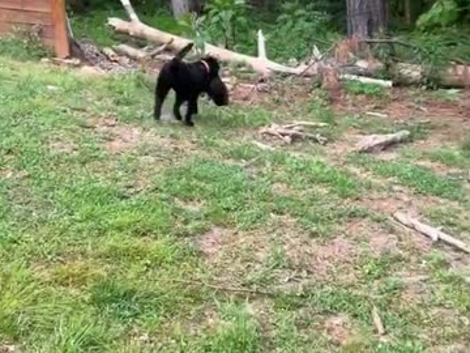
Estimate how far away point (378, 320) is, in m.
3.377
